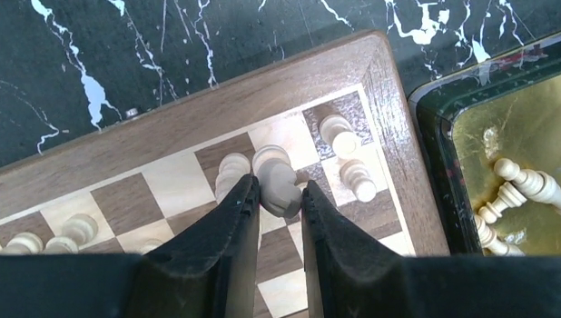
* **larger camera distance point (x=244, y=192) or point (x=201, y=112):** point (x=201, y=112)
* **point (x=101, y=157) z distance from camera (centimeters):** 20.7
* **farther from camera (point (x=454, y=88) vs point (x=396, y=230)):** point (x=396, y=230)
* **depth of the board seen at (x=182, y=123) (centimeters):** 20.3
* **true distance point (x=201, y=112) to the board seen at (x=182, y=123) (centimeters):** 1.2
